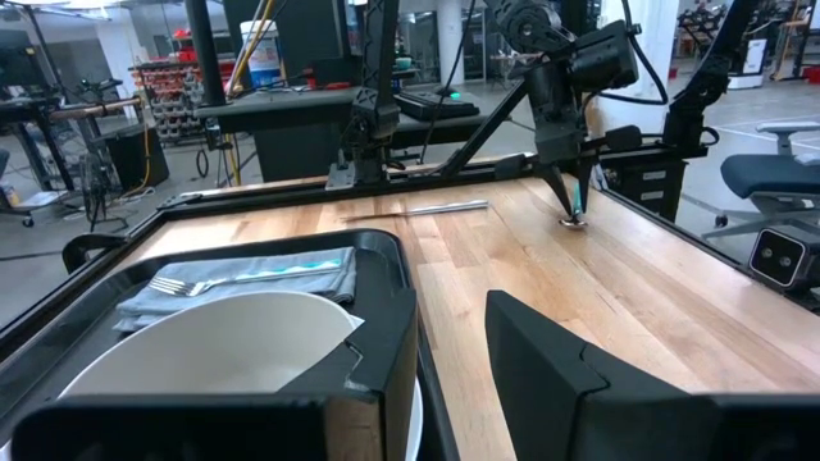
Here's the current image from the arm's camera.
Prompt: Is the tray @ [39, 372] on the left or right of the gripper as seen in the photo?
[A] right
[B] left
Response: [B]

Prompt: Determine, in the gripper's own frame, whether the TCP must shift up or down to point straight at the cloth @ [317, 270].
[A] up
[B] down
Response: [B]

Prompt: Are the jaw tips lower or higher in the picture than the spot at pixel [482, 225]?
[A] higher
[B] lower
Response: [B]

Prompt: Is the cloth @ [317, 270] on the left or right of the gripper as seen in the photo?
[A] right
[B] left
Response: [B]

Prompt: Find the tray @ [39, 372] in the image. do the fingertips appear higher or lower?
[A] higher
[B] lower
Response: [A]

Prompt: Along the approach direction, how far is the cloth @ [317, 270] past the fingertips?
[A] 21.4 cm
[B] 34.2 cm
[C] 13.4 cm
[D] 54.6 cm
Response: [B]

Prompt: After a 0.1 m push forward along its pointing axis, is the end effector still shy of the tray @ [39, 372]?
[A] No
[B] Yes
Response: [B]

